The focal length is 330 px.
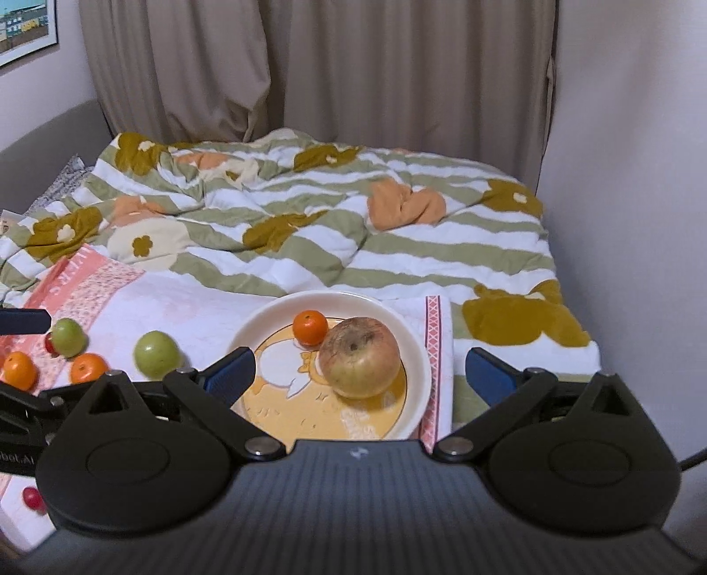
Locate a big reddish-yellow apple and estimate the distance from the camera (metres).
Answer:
(359,357), 0.267 metres

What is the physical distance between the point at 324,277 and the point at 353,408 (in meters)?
0.423

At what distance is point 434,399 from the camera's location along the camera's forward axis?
0.970ft

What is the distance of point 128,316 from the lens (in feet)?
1.236

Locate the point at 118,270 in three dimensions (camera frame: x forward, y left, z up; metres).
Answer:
(0.469, 0.418, 0.001)

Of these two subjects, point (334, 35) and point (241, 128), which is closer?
point (334, 35)

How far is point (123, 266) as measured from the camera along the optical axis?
0.483m

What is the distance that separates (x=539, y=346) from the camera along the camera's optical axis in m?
0.439

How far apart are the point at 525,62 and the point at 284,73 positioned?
0.969m

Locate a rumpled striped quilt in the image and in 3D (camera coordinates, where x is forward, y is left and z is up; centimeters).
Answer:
(354, 248), at (77.5, 0.8, 5.4)

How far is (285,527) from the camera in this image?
1.45 inches

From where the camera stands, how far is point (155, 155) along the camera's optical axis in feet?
3.245

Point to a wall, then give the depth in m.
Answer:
[628, 221], 0.575 m

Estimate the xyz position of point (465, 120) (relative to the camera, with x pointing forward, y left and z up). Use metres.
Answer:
(1.216, -0.447, 0.623)

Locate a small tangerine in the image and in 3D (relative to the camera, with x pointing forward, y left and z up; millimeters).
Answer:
[310, 327], at (332, 47, -57)

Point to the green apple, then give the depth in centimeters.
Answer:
[156, 354], 28.6 centimeters

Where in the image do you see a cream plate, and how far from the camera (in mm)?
(261, 316), 343 mm

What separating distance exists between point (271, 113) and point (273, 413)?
1340 mm

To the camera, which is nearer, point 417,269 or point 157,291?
point 157,291

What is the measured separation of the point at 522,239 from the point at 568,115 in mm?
527

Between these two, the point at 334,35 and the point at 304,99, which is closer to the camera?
the point at 334,35

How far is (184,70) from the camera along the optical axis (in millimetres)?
1095

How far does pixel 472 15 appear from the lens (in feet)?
2.941
